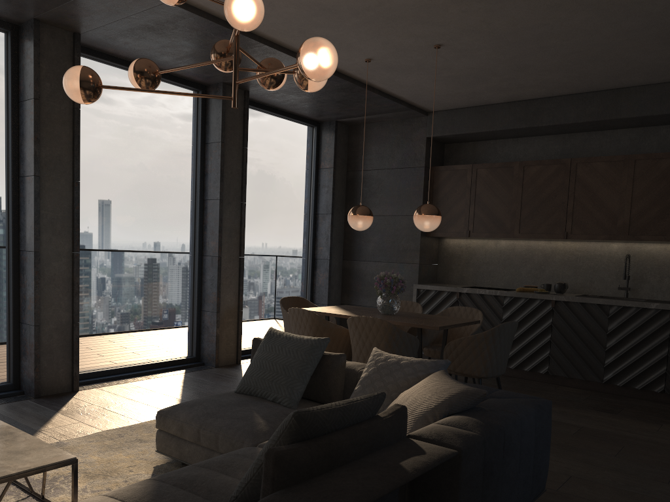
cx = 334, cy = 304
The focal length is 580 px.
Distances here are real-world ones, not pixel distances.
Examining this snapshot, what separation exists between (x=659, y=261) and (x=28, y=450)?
5957mm

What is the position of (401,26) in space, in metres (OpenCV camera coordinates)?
(0.51, -2.13, 4.44)

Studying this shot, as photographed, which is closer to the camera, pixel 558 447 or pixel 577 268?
pixel 558 447

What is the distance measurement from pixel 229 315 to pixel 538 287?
3.60 meters

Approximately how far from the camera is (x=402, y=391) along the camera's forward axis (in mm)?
3152

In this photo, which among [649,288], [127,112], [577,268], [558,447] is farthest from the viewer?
[577,268]

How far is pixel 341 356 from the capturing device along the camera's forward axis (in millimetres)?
3524

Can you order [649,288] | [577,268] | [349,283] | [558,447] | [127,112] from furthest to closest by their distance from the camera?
[349,283], [577,268], [649,288], [127,112], [558,447]

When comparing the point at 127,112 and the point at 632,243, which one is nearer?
the point at 127,112

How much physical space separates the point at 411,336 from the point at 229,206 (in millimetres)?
2842

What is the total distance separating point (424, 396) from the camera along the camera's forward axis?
111 inches

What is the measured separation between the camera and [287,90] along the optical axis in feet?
20.3

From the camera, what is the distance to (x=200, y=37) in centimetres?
473

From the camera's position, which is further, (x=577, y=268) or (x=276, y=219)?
(x=276, y=219)

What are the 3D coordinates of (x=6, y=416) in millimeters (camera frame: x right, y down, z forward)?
(-2417, 825, 4248)

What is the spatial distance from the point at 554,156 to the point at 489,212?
95cm

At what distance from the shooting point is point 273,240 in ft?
23.6

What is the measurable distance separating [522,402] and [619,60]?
142 inches

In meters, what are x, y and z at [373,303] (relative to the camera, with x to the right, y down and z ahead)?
(0.51, 0.00, 7.66)

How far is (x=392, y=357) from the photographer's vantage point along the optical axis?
336cm

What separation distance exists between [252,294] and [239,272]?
0.63 m

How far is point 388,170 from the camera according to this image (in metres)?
7.42

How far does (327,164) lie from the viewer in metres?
7.60
